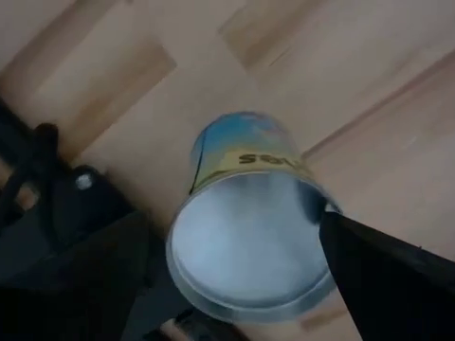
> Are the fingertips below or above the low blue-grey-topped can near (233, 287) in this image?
The fingertips appear above the low blue-grey-topped can near (233, 287) in the image.
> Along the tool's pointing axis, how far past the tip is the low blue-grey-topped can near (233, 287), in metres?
Roughly 0.007 metres ahead of the tips.
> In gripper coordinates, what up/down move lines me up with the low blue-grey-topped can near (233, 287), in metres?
Shift 0.033 metres down.
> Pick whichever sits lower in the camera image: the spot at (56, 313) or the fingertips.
The spot at (56, 313) is lower in the camera image.
